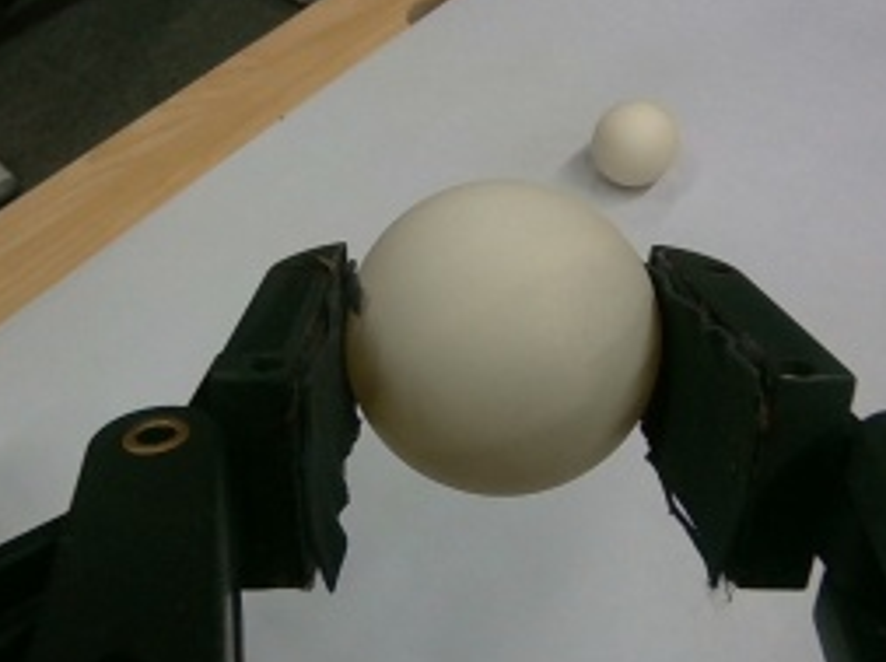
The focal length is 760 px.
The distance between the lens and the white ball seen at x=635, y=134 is 34.4cm.
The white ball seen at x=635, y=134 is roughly 3.8cm across.
